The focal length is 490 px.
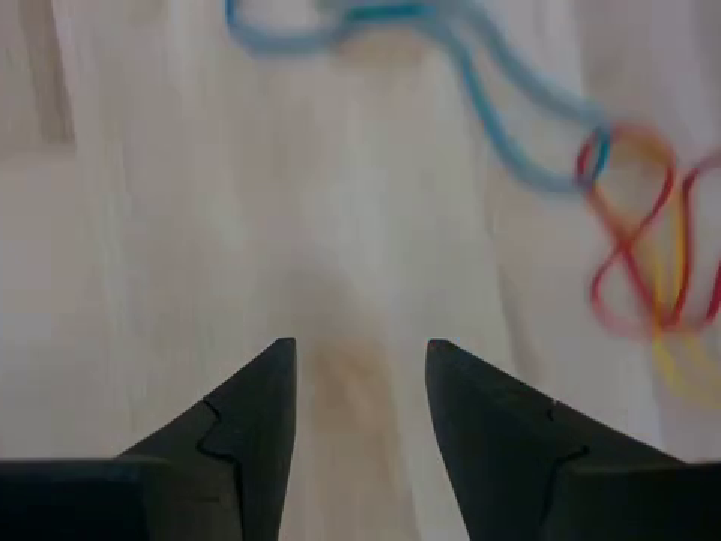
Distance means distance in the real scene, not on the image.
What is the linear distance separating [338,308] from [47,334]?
95mm

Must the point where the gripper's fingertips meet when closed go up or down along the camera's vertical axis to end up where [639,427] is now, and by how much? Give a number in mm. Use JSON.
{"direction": "down", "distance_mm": 34}

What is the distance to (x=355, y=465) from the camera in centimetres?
16.0

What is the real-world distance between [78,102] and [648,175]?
0.647 feet

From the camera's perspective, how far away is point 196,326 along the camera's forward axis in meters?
0.155

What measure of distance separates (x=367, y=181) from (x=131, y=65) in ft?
0.289

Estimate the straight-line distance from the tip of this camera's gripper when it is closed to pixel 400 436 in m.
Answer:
0.065

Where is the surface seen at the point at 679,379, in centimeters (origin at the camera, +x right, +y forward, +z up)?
(11.0, 17.7, -3.8)

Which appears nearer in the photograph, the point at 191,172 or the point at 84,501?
the point at 84,501

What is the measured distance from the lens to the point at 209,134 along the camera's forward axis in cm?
15.9

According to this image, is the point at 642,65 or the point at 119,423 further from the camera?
the point at 642,65

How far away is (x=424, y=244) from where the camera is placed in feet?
0.549

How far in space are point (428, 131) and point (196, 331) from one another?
10.3 centimetres

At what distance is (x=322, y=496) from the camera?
0.519 ft

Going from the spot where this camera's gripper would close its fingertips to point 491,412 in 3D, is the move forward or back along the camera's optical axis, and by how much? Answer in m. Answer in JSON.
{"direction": "back", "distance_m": 0.034}

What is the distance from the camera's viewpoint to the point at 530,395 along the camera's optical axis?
0.080 metres

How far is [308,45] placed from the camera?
16.5 centimetres

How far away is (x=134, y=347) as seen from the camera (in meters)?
0.152

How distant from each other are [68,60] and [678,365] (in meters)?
0.233

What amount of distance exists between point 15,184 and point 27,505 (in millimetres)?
153

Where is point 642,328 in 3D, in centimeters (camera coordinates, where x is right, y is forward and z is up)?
(9.7, 17.6, -2.0)

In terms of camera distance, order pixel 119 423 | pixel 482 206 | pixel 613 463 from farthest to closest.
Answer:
1. pixel 482 206
2. pixel 119 423
3. pixel 613 463

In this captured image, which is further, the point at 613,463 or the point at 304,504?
the point at 304,504

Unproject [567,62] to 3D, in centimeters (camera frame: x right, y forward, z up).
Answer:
(7.2, 17.8, 7.3)

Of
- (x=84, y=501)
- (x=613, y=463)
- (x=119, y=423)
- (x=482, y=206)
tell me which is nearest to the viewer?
(x=84, y=501)

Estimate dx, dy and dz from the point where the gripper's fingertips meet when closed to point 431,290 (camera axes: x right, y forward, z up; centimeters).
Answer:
(2.3, 5.7, 1.3)

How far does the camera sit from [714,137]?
0.604ft
